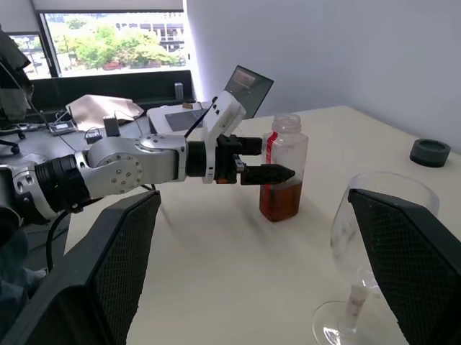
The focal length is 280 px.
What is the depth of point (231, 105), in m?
0.316
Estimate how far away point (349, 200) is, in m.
0.105
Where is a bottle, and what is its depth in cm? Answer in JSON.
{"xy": [284, 145], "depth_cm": 35.4}
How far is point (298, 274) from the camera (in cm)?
33.2
